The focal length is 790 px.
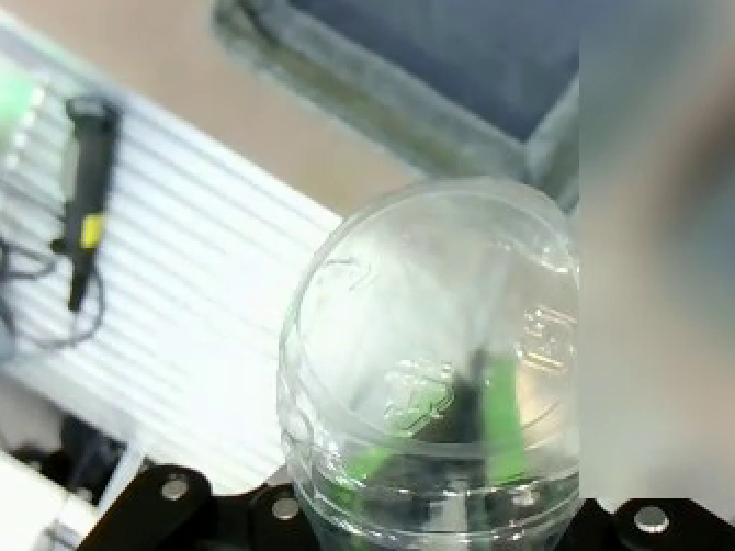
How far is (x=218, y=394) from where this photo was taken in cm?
96.4

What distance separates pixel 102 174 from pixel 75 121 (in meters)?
0.068

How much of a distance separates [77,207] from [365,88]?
1.285 feet

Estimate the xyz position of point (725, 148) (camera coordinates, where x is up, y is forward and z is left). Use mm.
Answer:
(93, 566, -272)

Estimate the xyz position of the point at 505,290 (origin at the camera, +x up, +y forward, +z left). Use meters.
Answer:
(-0.002, 0.108, -0.019)

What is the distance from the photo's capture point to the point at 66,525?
99.3cm

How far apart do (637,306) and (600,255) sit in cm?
6.1

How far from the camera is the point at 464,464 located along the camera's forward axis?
0.101 m

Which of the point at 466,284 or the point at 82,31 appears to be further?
the point at 82,31

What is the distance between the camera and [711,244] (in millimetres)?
601

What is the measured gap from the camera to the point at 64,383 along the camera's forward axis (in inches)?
39.24

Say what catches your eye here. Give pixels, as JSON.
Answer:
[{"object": "crushed clear plastic bottle", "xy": [435, 385]}]

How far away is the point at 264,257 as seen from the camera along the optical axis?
0.853m

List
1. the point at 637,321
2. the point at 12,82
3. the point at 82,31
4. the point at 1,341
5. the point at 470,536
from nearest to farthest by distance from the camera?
the point at 470,536, the point at 82,31, the point at 637,321, the point at 12,82, the point at 1,341

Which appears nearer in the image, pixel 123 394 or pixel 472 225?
pixel 472 225

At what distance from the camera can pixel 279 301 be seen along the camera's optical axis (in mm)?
879

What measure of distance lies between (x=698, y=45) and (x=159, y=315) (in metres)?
0.651

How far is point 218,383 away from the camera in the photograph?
3.136 ft
